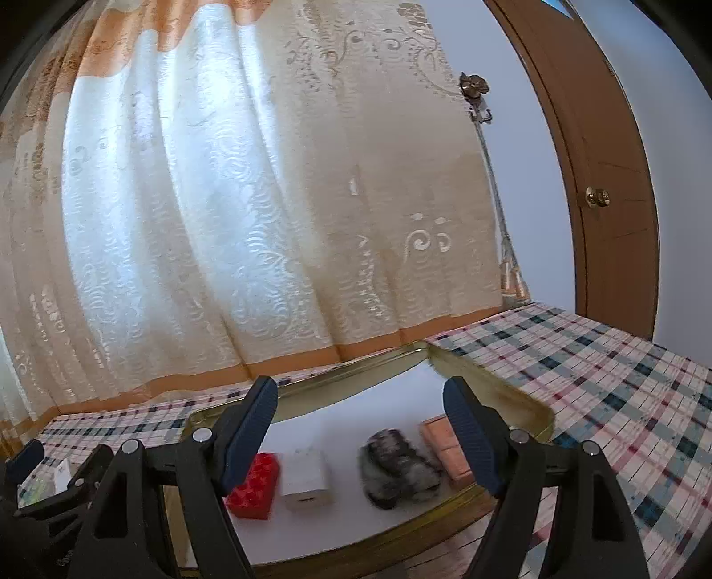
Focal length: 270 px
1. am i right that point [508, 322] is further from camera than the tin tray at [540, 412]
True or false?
True.
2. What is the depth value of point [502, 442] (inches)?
I'd estimate 3 in.
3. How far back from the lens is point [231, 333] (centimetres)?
Looks like 39 cm.
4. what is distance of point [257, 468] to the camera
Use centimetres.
About 19 cm from the camera.
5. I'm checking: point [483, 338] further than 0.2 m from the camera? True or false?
True.
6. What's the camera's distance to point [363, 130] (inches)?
Depth: 13 in.
